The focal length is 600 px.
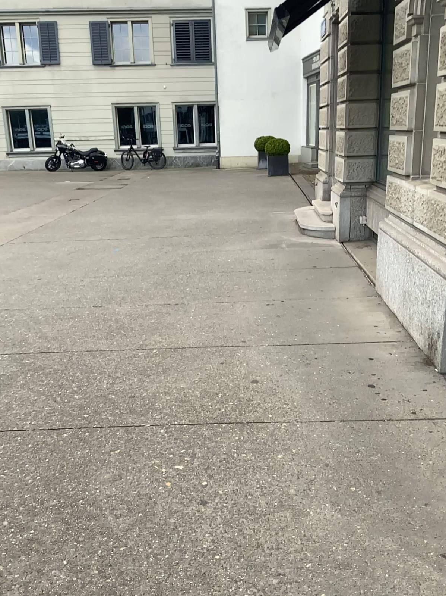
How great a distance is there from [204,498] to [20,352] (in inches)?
89.0

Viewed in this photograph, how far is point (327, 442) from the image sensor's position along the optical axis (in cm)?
291

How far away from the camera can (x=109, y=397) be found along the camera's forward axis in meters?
3.49

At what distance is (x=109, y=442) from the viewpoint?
9.81 ft

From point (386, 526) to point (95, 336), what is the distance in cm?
280

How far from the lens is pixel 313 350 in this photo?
410cm

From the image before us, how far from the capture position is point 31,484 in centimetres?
266

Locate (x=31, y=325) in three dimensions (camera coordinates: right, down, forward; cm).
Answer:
(-154, 22, 479)

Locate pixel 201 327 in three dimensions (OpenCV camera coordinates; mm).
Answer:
(-166, 234, 4656)

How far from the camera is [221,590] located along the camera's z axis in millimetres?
1989

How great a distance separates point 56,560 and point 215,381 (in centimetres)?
164

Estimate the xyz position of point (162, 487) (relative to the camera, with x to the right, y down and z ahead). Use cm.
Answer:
(-26, 82, 259)

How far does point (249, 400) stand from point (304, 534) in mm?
1182

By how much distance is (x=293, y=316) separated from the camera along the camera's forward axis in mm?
4873

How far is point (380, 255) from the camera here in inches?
185

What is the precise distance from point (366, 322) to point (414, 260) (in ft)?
2.60

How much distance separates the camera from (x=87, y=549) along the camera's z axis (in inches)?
87.7

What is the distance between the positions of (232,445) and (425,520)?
38.1 inches
